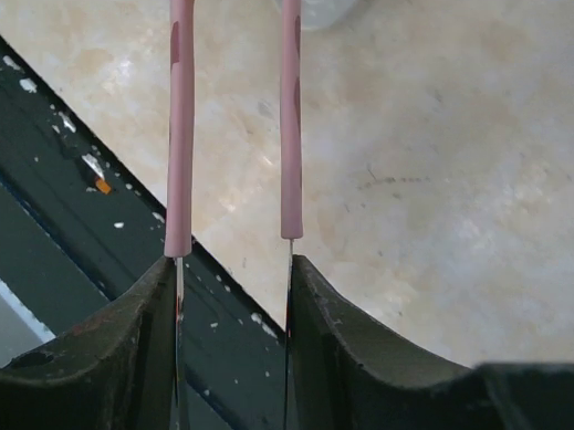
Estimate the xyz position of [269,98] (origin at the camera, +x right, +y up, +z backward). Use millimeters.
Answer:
(-9, 56, -229)

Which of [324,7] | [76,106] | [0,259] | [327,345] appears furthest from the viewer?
[0,259]

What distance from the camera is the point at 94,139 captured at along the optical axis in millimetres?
259

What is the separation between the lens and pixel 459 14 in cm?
20.1

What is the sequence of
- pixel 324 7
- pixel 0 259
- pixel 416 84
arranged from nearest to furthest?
1. pixel 324 7
2. pixel 416 84
3. pixel 0 259

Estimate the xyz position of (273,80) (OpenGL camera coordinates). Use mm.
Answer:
(-7, 64, -226)

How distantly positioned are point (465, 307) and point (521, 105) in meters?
0.094

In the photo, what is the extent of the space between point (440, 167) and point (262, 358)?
136 millimetres

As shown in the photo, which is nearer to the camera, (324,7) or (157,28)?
(324,7)

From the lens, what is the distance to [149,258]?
26.6cm

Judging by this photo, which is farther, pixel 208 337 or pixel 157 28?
pixel 208 337

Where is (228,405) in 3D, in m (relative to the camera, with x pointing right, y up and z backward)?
(-0.033, -0.107, -0.270)

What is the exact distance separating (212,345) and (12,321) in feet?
0.471

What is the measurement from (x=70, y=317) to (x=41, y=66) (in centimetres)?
15.0

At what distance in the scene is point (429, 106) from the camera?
0.699 feet

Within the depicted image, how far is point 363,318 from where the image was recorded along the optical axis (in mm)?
98

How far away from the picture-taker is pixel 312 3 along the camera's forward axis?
19.3 cm

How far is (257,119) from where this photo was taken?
23.3 centimetres

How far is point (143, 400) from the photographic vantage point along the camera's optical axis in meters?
0.083

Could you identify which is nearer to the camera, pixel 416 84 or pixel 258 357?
pixel 416 84

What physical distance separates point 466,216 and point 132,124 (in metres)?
0.173

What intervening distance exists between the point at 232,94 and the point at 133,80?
2.21 inches

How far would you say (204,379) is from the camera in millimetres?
269
